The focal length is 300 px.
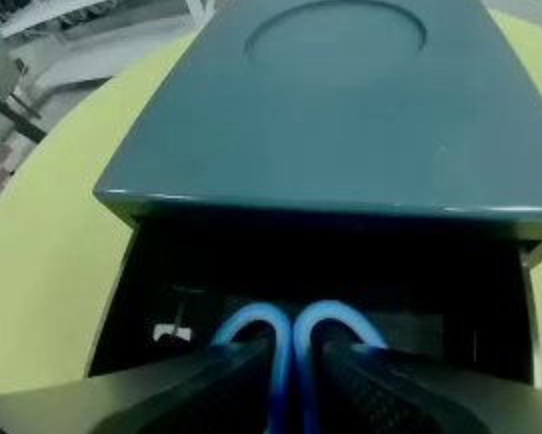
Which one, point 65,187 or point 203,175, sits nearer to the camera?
point 203,175

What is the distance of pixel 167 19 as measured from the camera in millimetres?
1749

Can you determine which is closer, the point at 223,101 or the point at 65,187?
the point at 223,101

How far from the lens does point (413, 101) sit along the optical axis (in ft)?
0.27

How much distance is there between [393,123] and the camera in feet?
0.27

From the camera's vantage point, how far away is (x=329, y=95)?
0.304 ft

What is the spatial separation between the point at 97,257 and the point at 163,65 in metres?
0.21

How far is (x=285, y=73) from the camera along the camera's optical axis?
0.10 meters

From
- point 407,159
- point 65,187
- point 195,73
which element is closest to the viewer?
point 407,159

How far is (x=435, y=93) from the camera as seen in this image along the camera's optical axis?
3.27 inches

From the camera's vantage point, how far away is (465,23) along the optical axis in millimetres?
99

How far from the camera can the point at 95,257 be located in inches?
6.95

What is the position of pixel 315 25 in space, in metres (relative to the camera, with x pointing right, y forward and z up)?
(0.019, 0.119, 0.087)

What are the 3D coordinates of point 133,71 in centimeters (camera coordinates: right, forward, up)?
(-14.9, 28.6, 15.2)

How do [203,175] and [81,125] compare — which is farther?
[81,125]

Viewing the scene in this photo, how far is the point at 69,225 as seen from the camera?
0.20 meters

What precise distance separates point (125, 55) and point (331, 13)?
1.99 meters

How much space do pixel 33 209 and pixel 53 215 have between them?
3.1cm

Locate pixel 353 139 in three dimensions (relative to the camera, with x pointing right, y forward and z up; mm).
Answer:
(23, 81, 22)

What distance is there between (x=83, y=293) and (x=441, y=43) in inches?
8.79

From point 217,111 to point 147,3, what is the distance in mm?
2767

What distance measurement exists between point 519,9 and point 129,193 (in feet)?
5.93

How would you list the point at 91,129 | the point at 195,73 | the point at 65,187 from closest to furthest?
the point at 195,73 < the point at 65,187 < the point at 91,129
